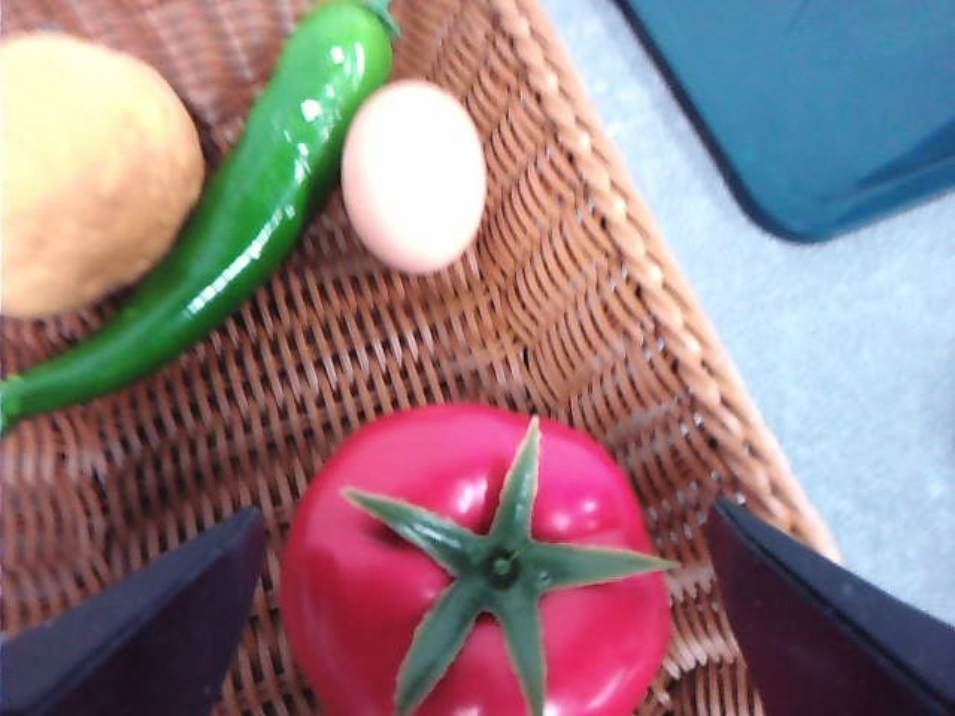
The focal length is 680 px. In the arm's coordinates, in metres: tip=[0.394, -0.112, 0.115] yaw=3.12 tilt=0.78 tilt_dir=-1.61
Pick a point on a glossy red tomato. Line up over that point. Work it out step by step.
Glossy red tomato: at (478, 573)
Spot straight below the gripper: (493, 527)
Offset right in the picture ≈ -0.003 m
Offset up in the picture ≈ -0.008 m
Picture right, in the arm's axes = (cos(yaw), sin(yaw)) = (cos(3.12), sin(3.12)) = (-1.000, 0.022)
Picture up, in the arm's axes = (-sin(yaw), cos(yaw)) = (-0.022, -1.000)
Move = offset right × picture right + offset up × picture up = -0.003 × (-1.000, 0.022) + (-0.008) × (-0.022, -1.000) = (0.003, 0.008) m
Goal = tip + move = (0.394, -0.112) + (0.003, 0.008) = (0.397, -0.104) m
Length of the move = √(0.003² + 0.008²) = 0.009 m
Lined up before the move (within 0.02 m)? 0.009 < 0.02, so yes
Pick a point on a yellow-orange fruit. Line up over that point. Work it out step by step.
Yellow-orange fruit: at (88, 172)
Spot straight below the gripper: (493, 527)
Offset right in the picture ≈ -0.097 m
Offset up in the picture ≈ 0.087 m
Picture right, in the arm's axes = (cos(yaw), sin(yaw)) = (cos(3.12), sin(3.12)) = (-1.000, 0.022)
Picture up, in the arm's axes = (-sin(yaw), cos(yaw)) = (-0.022, -1.000)
Move = offset right × picture right + offset up × picture up = -0.097 × (-1.000, 0.022) + 0.087 × (-0.022, -1.000) = (0.095, -0.089) m
Goal = tip + move = (0.394, -0.112) + (0.095, -0.089) = (0.489, -0.201) m
Length of the move = √(0.095² + (-0.089)²) = 0.130 m
Lined up before the move (within 0.02 m)? 0.130 ≥ 0.02, so no
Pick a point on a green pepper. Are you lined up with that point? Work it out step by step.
Green pepper: at (239, 224)
Spot straight below the gripper: (493, 527)
Offset right in the picture ≈ -0.073 m
Offset up in the picture ≈ 0.096 m
Picture right, in the arm's axes = (cos(yaw), sin(yaw)) = (cos(3.12), sin(3.12)) = (-1.000, 0.022)
Picture up, in the arm's axes = (-sin(yaw), cos(yaw)) = (-0.022, -1.000)
Move = offset right × picture right + offset up × picture up = -0.073 × (-1.000, 0.022) + 0.096 × (-0.022, -1.000) = (0.071, -0.098) m
Goal = tip + move = (0.394, -0.112) + (0.071, -0.098) = (0.465, -0.210) m
Length of the move = √(0.071² + (-0.098)²) = 0.121 m
Lined up (within 0.02 m)? 0.121 ≥ 0.02, so no
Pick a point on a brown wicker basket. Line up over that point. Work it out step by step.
Brown wicker basket: at (599, 299)
Spot straight below the gripper: (493, 527)
Offset right in the picture ≈ 0.031 m
Offset up in the picture ≈ 0.068 m
Picture right, in the arm's axes = (cos(yaw), sin(yaw)) = (cos(3.12), sin(3.12)) = (-1.000, 0.022)
Picture up, in the arm's axes = (-sin(yaw), cos(yaw)) = (-0.022, -1.000)
Move = offset right × picture right + offset up × picture up = 0.031 × (-1.000, 0.022) + 0.068 × (-0.022, -1.000) = (-0.032, -0.067) m
Goal = tip + move = (0.394, -0.112) + (-0.032, -0.067) = (0.362, -0.179) m
Length of the move = √((-0.032)² + (-0.067)²) = 0.074 m
Lined up before the move (within 0.02 m)? 0.074 ≥ 0.02, so no
